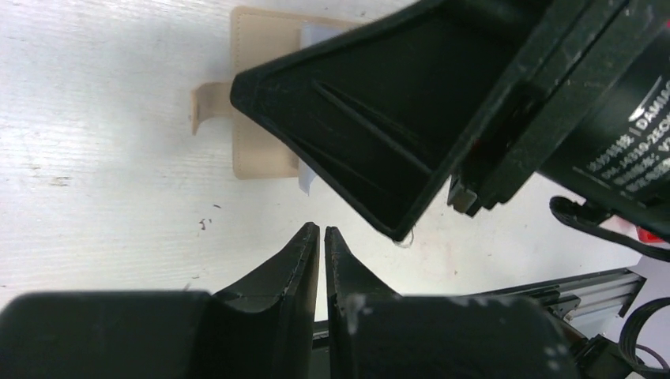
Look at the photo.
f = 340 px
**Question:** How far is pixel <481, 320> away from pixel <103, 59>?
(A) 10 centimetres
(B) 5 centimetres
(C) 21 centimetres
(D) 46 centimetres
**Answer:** (C)

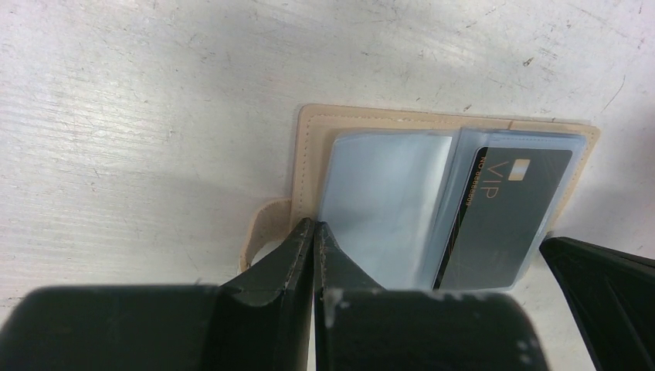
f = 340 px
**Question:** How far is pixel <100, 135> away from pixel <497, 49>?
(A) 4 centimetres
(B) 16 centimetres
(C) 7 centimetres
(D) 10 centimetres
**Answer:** (B)

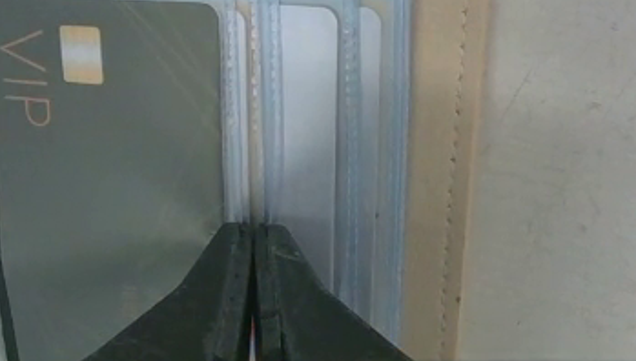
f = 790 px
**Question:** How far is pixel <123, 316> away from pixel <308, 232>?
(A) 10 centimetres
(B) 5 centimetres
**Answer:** (B)

